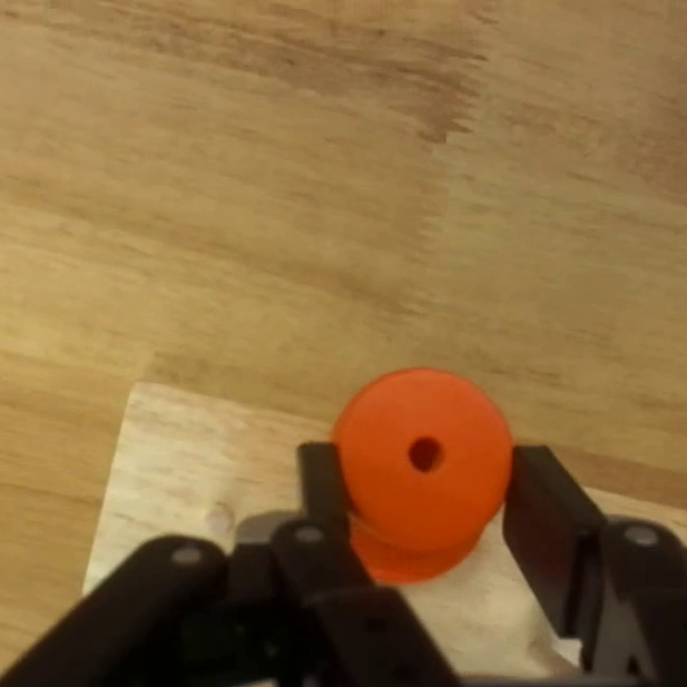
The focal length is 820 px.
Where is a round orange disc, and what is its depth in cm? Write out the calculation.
Location: (422, 441)
Edges: (409, 370), (446, 569)
Size in pixels = √((446 − 409)² + (569 − 370)²) = 202 px
Real size ≈ 4.4 cm
Depth = focal length × real size ÷ size in pixels = 820 × 4.4 ÷ 202 = 17.9 cm
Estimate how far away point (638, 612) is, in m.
0.10
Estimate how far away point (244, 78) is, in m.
0.20
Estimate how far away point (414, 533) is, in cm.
15.9
